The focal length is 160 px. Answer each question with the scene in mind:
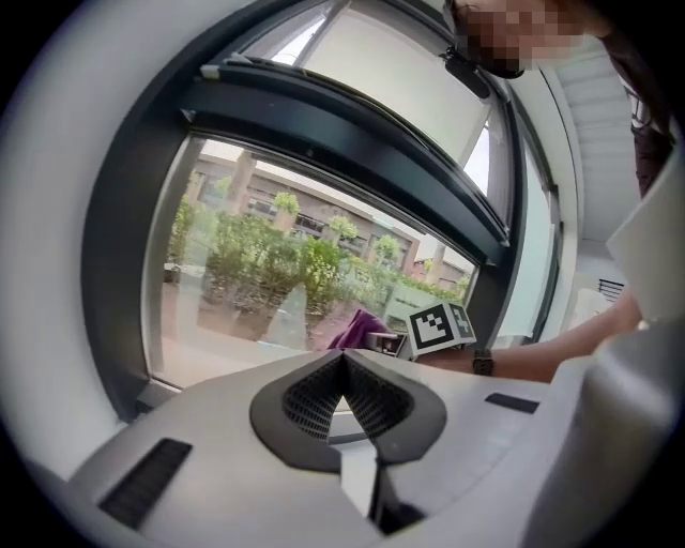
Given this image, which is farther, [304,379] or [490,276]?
[490,276]

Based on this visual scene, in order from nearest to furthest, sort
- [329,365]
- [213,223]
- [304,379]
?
[304,379] → [329,365] → [213,223]

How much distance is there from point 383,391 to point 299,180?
327 millimetres

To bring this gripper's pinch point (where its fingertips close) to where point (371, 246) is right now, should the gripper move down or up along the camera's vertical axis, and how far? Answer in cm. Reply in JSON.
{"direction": "up", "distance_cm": 10.9}

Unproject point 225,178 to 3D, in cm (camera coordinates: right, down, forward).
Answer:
(-21.4, -17.3, 23.5)

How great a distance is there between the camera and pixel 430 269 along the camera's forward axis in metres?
0.409

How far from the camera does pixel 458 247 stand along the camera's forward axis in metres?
0.393

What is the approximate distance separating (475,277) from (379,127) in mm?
535

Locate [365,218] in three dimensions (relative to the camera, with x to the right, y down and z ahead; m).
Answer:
(0.050, -0.112, 0.329)

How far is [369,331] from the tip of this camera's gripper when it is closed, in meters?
0.210

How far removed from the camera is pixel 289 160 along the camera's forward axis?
24.6cm

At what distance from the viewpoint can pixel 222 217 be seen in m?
0.250

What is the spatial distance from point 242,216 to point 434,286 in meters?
0.497

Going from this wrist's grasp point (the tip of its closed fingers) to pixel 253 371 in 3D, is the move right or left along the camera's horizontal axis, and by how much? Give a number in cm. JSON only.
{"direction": "left", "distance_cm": 5.4}

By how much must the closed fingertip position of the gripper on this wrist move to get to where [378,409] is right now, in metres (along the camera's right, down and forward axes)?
(0.011, 0.018, -0.042)

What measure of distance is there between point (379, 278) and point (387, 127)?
0.295m

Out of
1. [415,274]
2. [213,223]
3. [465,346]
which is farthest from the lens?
[415,274]

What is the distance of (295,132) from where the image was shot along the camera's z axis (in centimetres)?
17.5

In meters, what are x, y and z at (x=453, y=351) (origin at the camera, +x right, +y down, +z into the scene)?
(0.151, 0.108, 0.181)

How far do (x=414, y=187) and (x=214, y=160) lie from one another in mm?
368

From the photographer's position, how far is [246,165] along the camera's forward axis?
24.0cm

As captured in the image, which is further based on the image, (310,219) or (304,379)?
(310,219)

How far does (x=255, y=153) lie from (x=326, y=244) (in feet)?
0.735

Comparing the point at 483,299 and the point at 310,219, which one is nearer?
the point at 310,219

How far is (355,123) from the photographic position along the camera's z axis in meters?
0.191

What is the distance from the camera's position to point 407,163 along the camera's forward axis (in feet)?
0.757

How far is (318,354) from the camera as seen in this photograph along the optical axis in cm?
9.7
